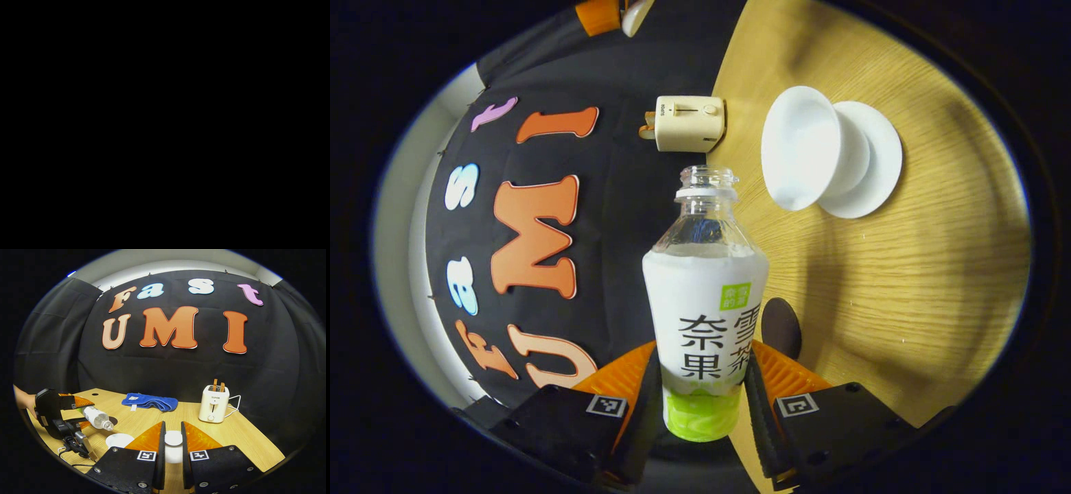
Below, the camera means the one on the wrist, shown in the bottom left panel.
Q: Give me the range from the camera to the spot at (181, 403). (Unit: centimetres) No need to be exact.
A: Approximately 67 cm
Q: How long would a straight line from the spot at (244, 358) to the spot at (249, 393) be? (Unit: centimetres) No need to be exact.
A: Approximately 24 cm
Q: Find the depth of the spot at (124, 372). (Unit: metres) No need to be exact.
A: Approximately 0.76 m
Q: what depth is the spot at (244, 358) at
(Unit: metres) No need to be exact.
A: Approximately 0.48 m
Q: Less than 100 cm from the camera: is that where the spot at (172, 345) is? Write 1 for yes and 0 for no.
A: 1
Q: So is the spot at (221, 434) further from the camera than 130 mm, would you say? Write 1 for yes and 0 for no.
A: 1
